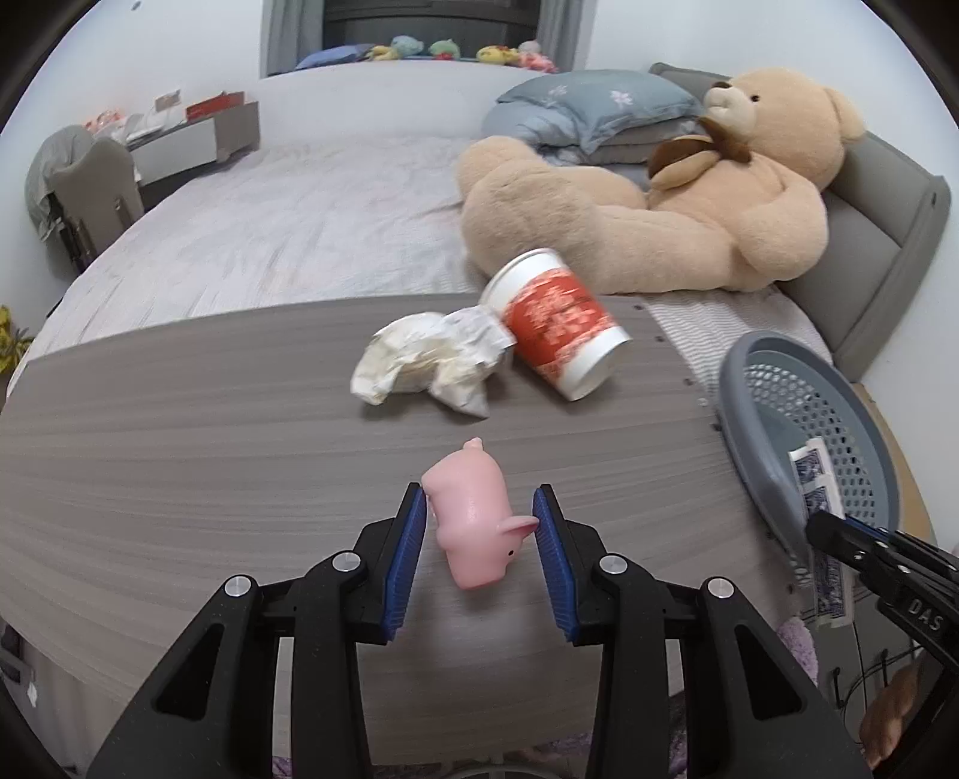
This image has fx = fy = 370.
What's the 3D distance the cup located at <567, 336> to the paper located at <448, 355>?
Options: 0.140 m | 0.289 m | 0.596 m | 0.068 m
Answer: 0.068 m
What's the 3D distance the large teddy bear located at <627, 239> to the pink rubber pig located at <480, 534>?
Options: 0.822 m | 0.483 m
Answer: 0.483 m
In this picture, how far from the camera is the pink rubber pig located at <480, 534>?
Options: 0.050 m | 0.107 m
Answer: 0.107 m
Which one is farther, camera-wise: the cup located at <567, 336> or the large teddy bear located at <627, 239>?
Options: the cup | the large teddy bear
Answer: the large teddy bear
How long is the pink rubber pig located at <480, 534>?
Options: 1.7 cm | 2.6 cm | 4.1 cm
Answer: 4.1 cm
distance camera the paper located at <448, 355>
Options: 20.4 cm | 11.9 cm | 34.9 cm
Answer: 20.4 cm
